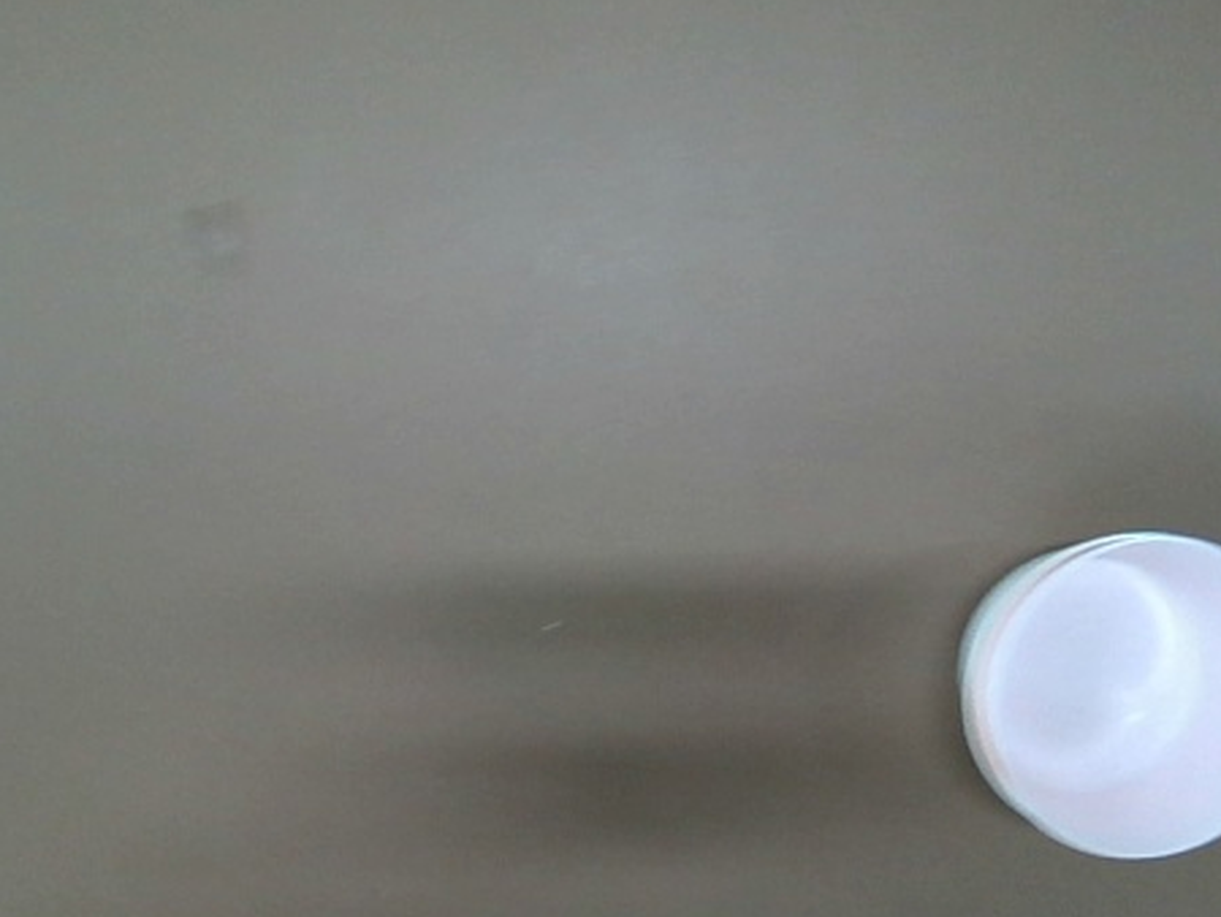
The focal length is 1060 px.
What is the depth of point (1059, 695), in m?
0.42
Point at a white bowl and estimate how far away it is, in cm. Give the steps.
Position in the image: (1135, 668)
Endpoints: (1136, 533), (1136, 855)
Size in pixels = 855 - 533 = 322 px
Physical size: about 12.3 cm
Distance from the camera = focal length * physical size / size in pixels = 1060 * 12.3 / 322 = 40.5 cm
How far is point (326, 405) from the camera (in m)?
0.43
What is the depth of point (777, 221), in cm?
40.8
